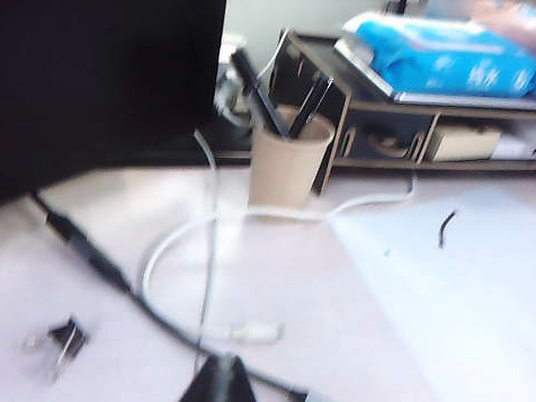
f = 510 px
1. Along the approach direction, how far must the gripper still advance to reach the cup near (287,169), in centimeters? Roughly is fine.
33 cm along the approach axis.
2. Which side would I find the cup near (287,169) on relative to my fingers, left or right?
The cup near (287,169)? right.
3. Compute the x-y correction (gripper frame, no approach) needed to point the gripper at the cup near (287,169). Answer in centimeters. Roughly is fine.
Shift 2 cm to the right and 14 cm down.
